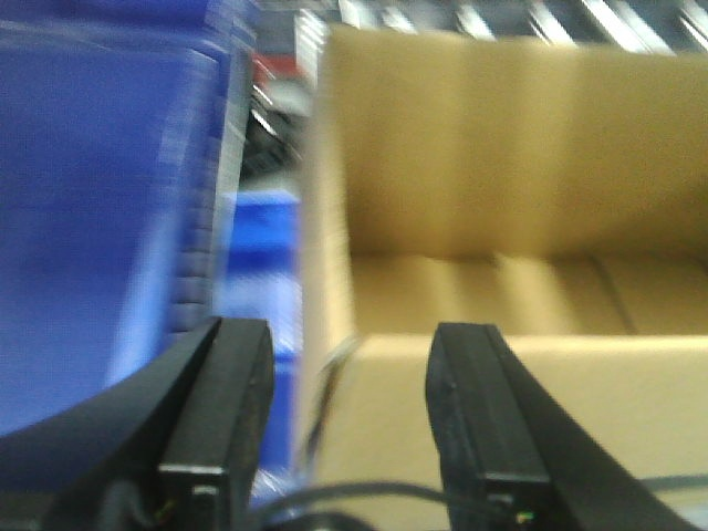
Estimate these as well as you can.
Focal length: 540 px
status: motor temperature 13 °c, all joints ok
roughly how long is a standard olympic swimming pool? 50 metres
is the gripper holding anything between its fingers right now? no, nothing held between them
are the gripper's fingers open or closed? the gripper is open, with a clear gap between its two fingers.
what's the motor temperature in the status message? 13 °c
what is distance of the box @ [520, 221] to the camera 20.2 inches
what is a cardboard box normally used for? storing or shipping things
